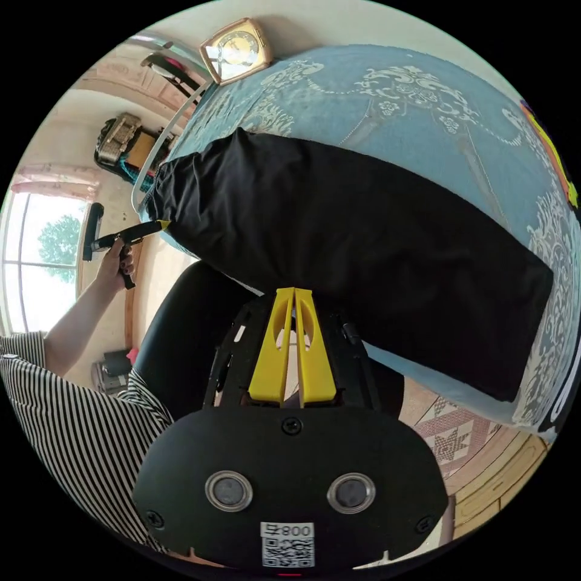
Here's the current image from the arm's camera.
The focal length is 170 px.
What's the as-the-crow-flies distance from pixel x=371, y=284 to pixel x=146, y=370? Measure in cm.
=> 43.6
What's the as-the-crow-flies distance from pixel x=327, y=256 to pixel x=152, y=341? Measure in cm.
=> 39.1
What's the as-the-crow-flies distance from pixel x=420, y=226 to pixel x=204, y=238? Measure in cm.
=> 41.7
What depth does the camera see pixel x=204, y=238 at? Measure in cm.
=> 35.5
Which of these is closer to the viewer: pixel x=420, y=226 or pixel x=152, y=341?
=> pixel x=420, y=226
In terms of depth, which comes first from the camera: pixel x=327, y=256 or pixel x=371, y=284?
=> pixel x=371, y=284
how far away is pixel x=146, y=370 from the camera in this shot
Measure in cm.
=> 25.5
